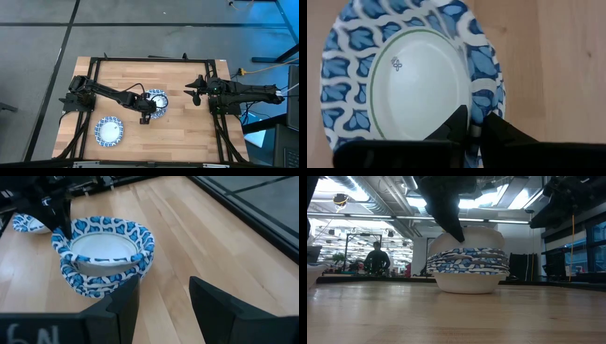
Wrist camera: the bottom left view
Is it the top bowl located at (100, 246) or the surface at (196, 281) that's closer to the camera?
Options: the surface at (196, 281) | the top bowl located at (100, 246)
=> the surface at (196, 281)
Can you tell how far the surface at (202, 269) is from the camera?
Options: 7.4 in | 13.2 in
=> 13.2 in
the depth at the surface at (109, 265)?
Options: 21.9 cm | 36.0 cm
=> 21.9 cm
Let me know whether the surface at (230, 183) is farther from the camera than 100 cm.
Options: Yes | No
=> Yes
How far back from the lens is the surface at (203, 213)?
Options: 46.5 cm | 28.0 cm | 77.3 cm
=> 46.5 cm
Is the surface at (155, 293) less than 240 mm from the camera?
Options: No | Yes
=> No
